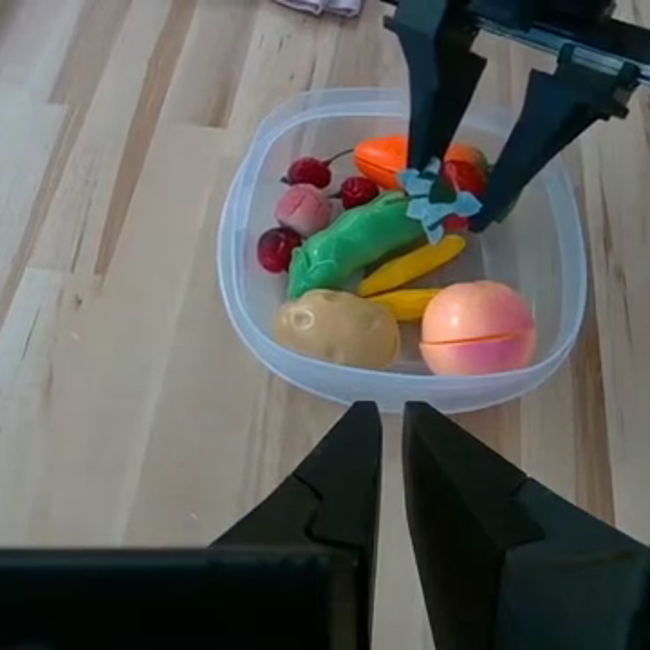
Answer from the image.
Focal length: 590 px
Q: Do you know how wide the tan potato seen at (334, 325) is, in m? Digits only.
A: 0.033
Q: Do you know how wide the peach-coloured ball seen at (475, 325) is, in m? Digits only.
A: 0.053
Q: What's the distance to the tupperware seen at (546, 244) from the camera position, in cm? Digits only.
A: 34.1
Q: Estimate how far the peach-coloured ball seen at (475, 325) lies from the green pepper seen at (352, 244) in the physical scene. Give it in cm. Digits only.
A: 7.3
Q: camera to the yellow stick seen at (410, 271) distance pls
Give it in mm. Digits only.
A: 307
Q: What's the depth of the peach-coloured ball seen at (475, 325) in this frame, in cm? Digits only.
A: 27.0
